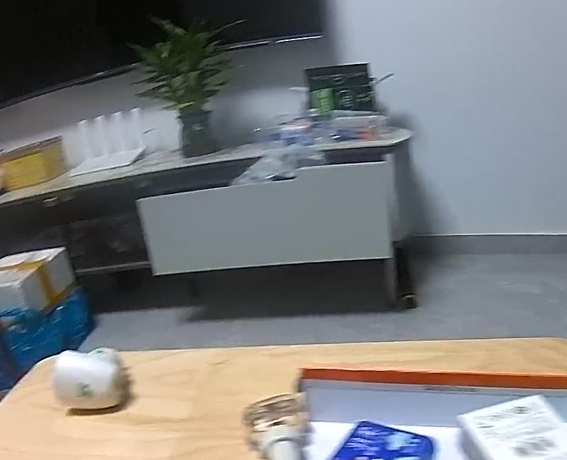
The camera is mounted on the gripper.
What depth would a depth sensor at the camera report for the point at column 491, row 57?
1.43 meters
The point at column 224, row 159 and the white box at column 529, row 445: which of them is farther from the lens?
The point at column 224, row 159
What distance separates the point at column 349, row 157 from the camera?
1.25 meters
